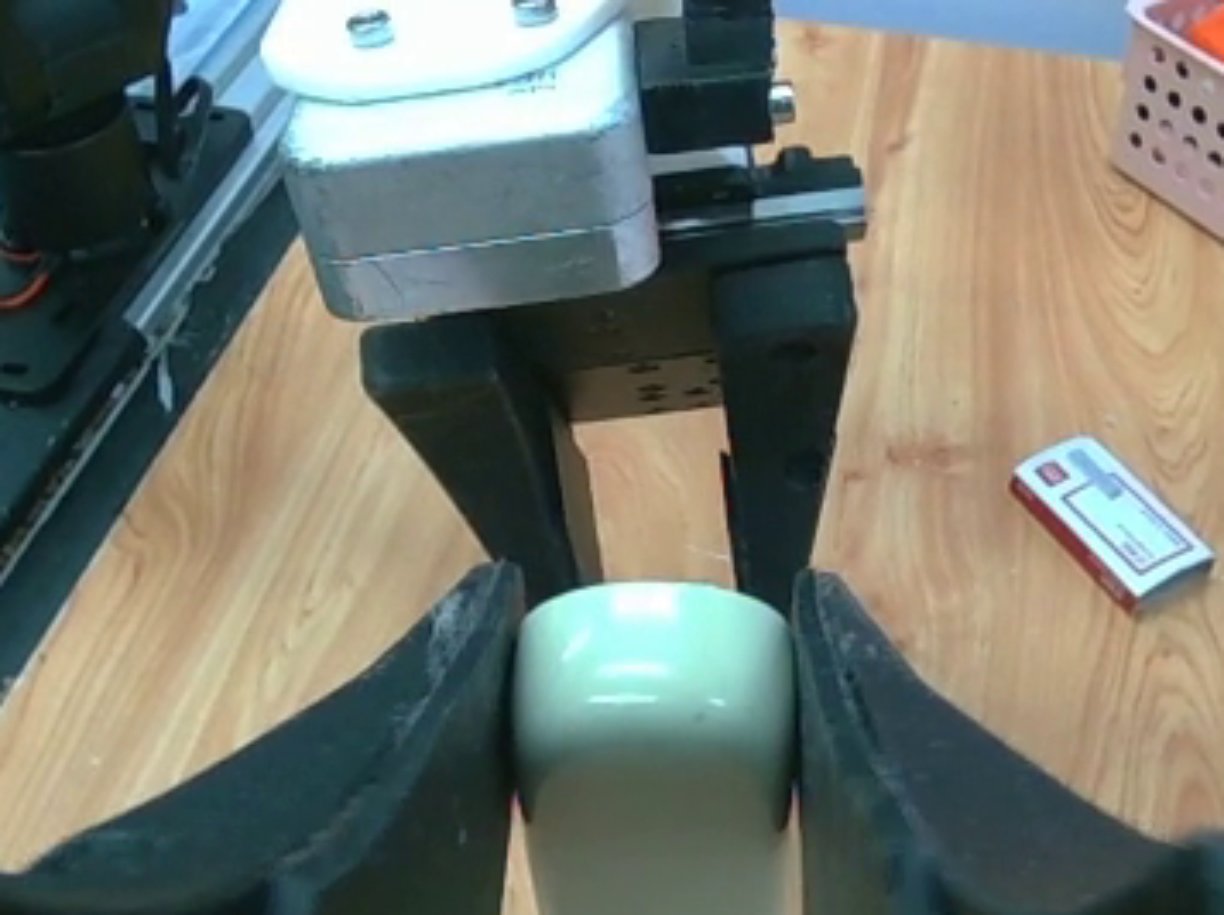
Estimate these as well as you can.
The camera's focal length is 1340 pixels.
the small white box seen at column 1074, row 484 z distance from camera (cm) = 49.2
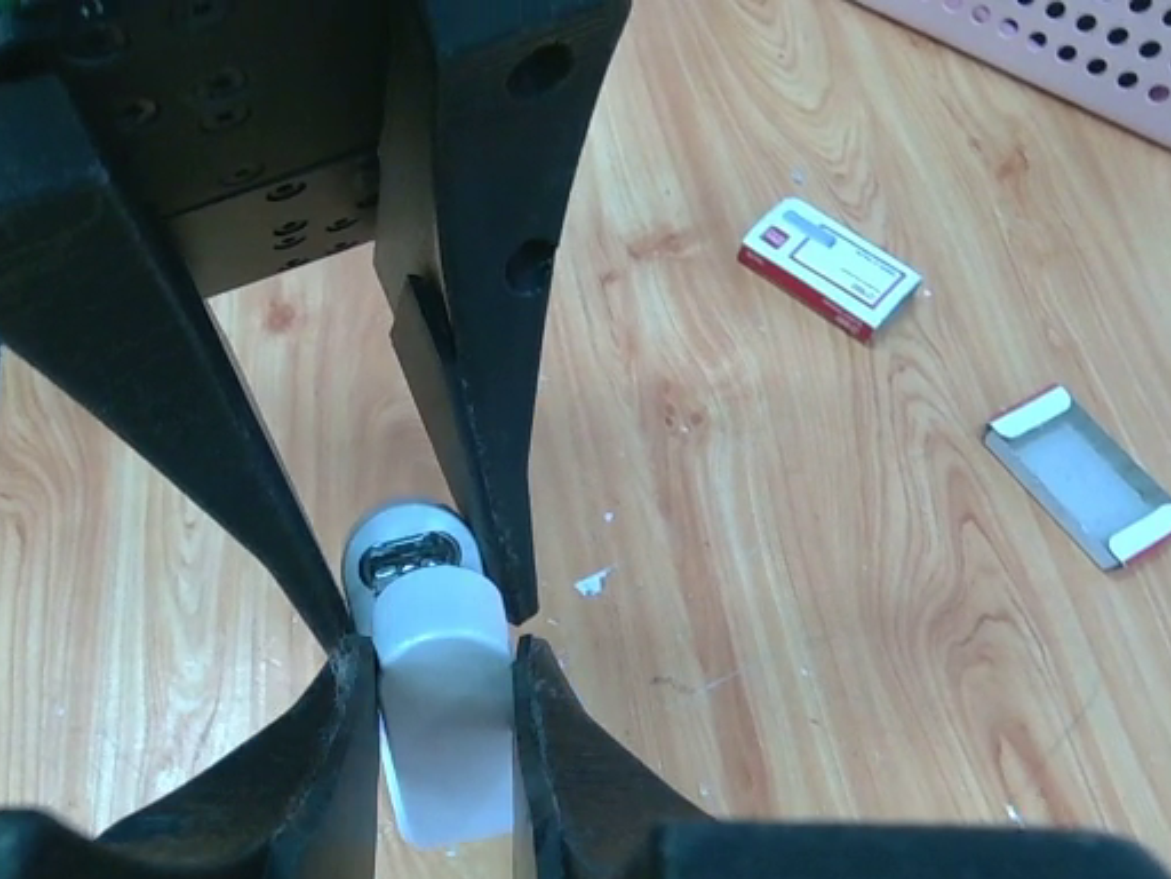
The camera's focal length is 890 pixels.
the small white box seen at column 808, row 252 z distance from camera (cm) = 37.8
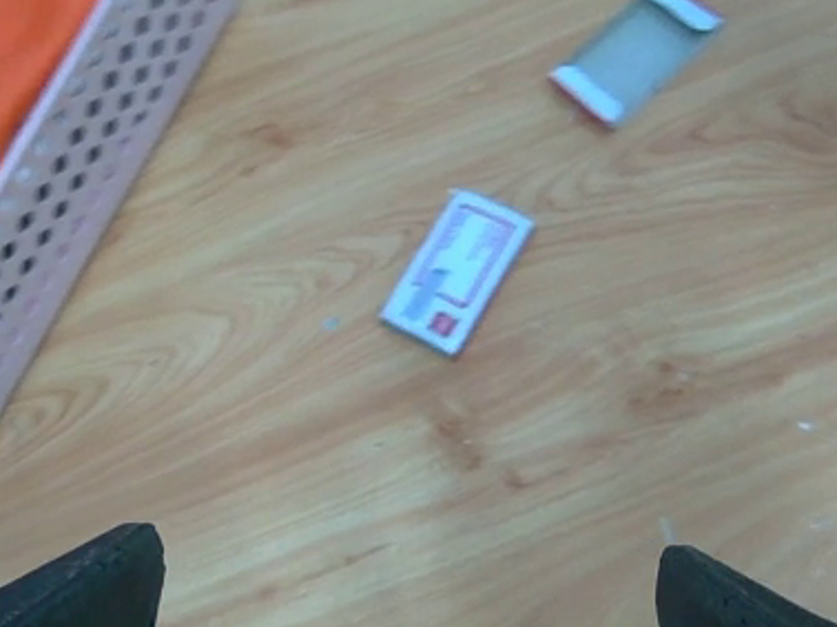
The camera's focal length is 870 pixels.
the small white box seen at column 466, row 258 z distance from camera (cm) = 37.4
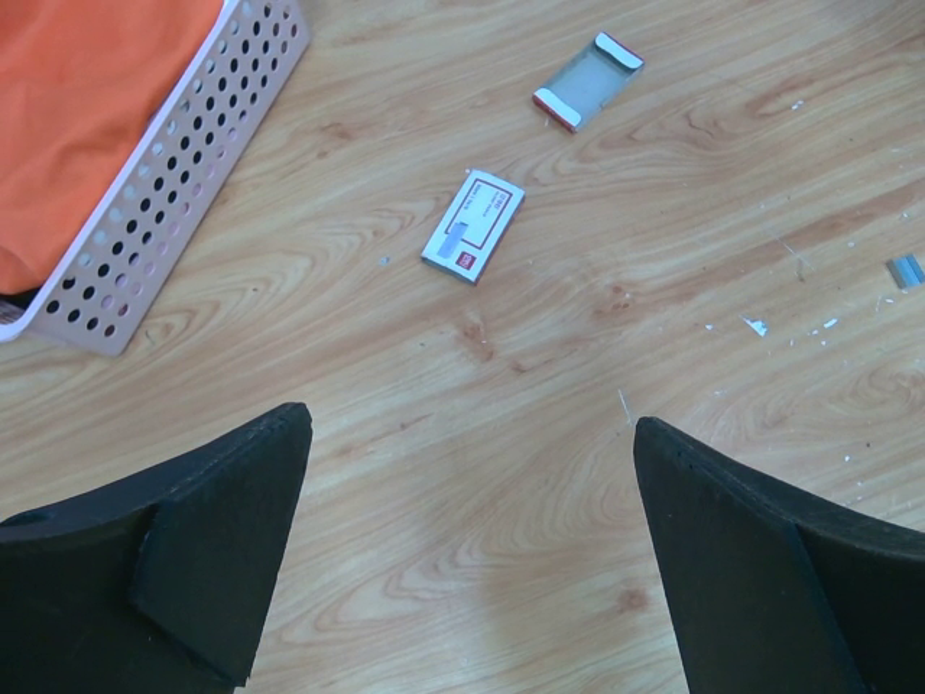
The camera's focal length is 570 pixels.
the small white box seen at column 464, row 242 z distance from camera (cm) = 35.0
